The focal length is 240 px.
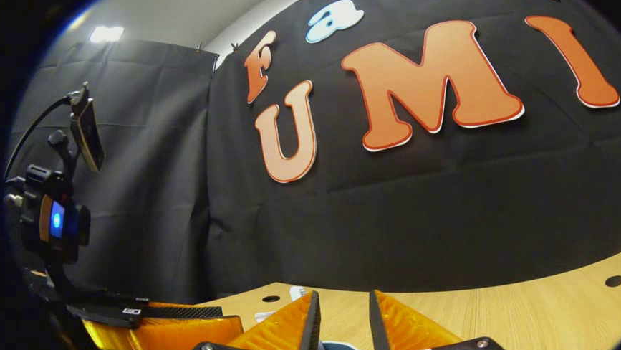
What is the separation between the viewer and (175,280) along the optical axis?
2.316ft

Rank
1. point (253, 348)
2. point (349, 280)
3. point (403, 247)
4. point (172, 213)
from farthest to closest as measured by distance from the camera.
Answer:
point (172, 213) > point (349, 280) > point (403, 247) > point (253, 348)

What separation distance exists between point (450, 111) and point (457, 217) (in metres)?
0.244

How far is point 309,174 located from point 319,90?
287 millimetres

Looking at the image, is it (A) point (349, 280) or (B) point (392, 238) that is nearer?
(B) point (392, 238)

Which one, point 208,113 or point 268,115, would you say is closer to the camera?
point 268,115

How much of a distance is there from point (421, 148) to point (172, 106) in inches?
44.27

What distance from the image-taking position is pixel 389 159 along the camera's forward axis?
49.1 cm

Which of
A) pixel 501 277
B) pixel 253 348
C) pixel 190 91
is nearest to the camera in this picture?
pixel 253 348

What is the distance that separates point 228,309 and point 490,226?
65.0 centimetres

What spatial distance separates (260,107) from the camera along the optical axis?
2.836 ft

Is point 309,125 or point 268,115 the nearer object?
point 309,125

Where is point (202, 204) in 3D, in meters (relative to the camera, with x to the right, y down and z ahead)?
(-0.503, 0.138, 0.973)

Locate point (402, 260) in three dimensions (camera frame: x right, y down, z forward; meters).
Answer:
(0.202, 0.217, 0.455)

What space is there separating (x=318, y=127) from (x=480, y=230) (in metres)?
0.507

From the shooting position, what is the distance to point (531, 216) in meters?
0.265

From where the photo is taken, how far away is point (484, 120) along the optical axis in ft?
1.097

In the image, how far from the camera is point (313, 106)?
66.1 cm

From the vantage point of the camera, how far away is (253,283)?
79.7 cm

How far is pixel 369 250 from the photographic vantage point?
51.4cm

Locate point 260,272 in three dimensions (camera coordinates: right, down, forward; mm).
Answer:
(-204, 418, 801)

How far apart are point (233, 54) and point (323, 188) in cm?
111.9

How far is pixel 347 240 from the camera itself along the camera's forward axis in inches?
22.22
